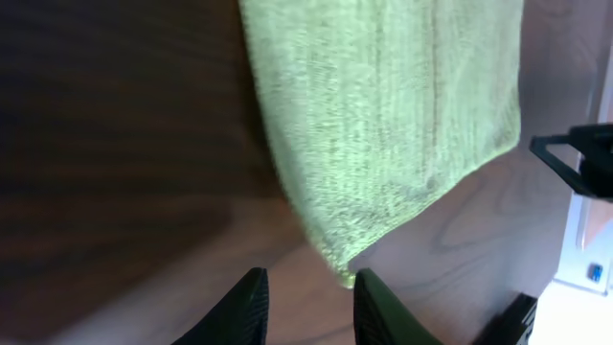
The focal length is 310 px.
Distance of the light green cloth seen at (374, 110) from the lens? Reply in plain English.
It's roughly 15.9 centimeters from the lens.

